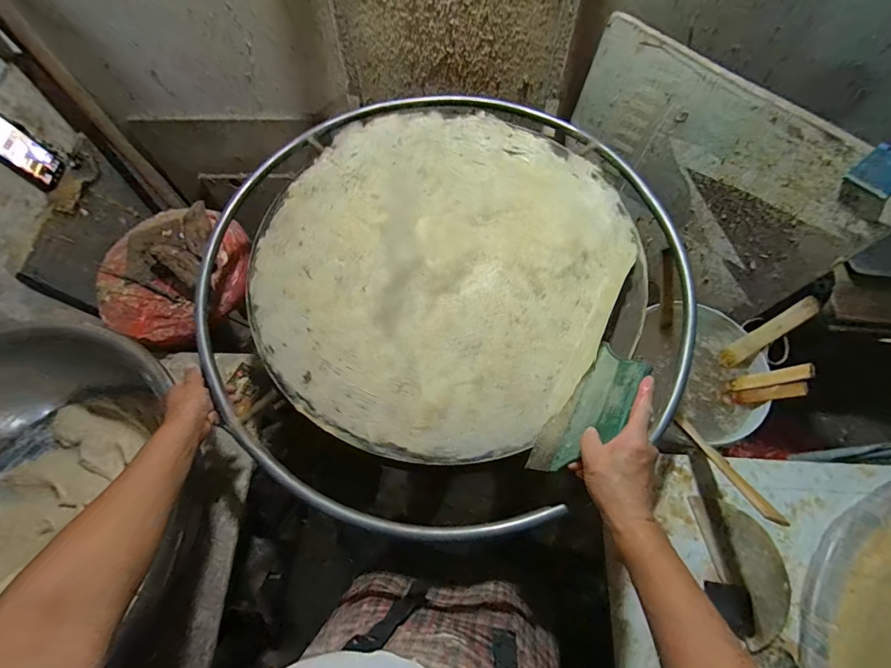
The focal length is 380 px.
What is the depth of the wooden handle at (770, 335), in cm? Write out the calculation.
Opposite edges: (720, 364), (819, 302)
Real size ≈ 22.2 cm
Size in pixels = sqrt((819 - 720)^2 + (364 - 302)^2) = 117 px
Depth = focal length * real size / size in pixels = 380 * 22.2 / 117 = 72.1 cm
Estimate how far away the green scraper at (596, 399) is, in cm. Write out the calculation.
Opposite edges: (630, 360), (552, 471)
Real size ≈ 17.0 cm
Size in pixels = sqrt((630 - 552)^2 + (471 - 360)^2) = 136 px
Depth = focal length * real size / size in pixels = 380 * 17.0 / 136 = 47.5 cm
